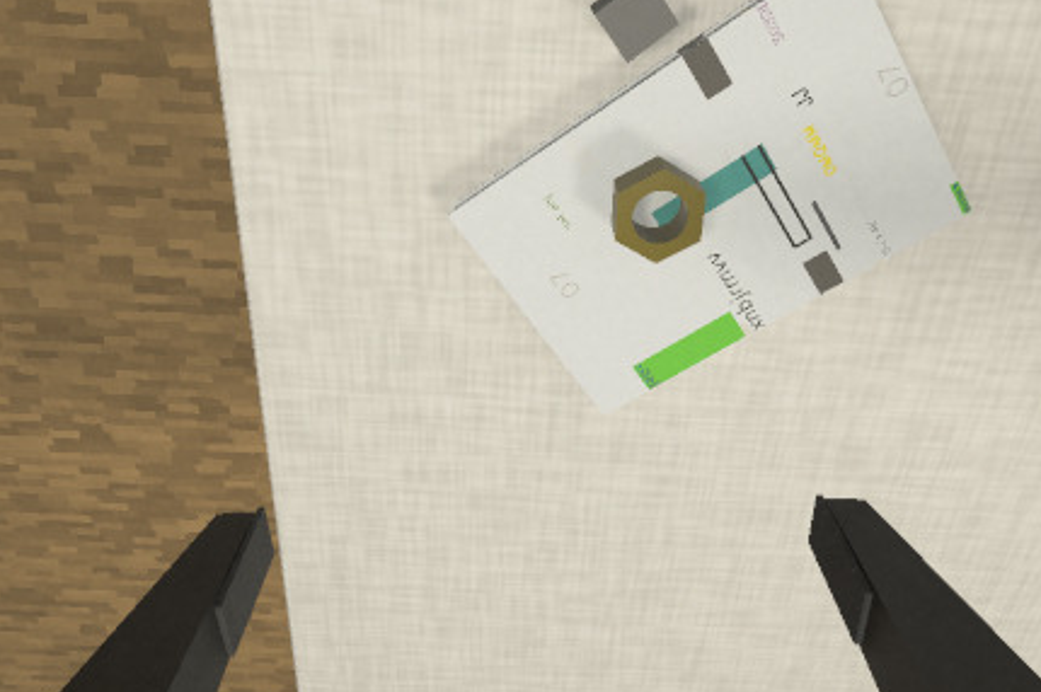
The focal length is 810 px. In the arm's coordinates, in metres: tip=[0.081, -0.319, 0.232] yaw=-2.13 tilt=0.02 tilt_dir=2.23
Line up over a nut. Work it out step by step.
Nut: pixel (666, 233)
Going straight down, the gripper lands at: (533, 121)
Offset right in the image ≈ 0.060 m
Offset up in the image ≈ -0.047 m
Image right, in the arm's axes = (cos(yaw), sin(yaw)) = (cos(-2.13), sin(-2.13)) = (-0.531, -0.848)
Image up, in the arm's axes = (-sin(yaw), cos(yaw)) = (0.848, -0.531)
Move = offset right × image right + offset up × image up = 0.060 × (-0.531, -0.848) + (-0.047) × (0.848, -0.531) = (-0.072, -0.026) m
New position = tip + move = (0.081, -0.319) + (-0.072, -0.026) = (0.009, -0.345) m
Length of the move = √((-0.072)² + (-0.026)²) = 0.077 m
Already lined up (within 0.02 m)? 0.077 ≥ 0.02, so no
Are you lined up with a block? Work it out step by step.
Block: pixel (635, 15)
Going straight down, the gripper lands at: (533, 121)
Offset right in the image ≈ 0.041 m
Offset up in the image ≈ 0.048 m
Image right, in the arm's axes = (cos(yaw), sin(yaw)) = (cos(-2.13), sin(-2.13)) = (-0.531, -0.848)
Image up, in the arm's axes = (-sin(yaw), cos(yaw)) = (0.848, -0.531)
Move = offset right × image right + offset up × image up = 0.041 × (-0.531, -0.848) + 0.048 × (0.848, -0.531) = (0.019, -0.060) m
New position = tip + move = (0.081, -0.319) + (0.019, -0.060) = (0.100, -0.379) m
Length of the move = √(0.019² + (-0.060)²) = 0.063 m
Lined up (within 0.02 m)? 0.063 ≥ 0.02, so no
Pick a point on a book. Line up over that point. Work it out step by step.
Book: pixel (773, 168)
Going straight down, the gripper lands at: (533, 121)
Offset right in the image ≈ 0.108 m
Offset up in the image ≈ -0.021 m
Image right, in the arm's axes = (cos(yaw), sin(yaw)) = (cos(-2.13), sin(-2.13)) = (-0.531, -0.848)
Image up, in the arm's axes = (-sin(yaw), cos(yaw)) = (0.848, -0.531)
Move = offset right × image right + offset up × image up = 0.108 × (-0.531, -0.848) + (-0.021) × (0.848, -0.531) = (-0.075, -0.080) m
New position = tip + move = (0.081, -0.319) + (-0.075, -0.080) = (0.006, -0.399) m
Length of the move = √((-0.075)² + (-0.080)²) = 0.110 m
Already lined up (within 0.02 m)? 0.110 ≥ 0.02, so no
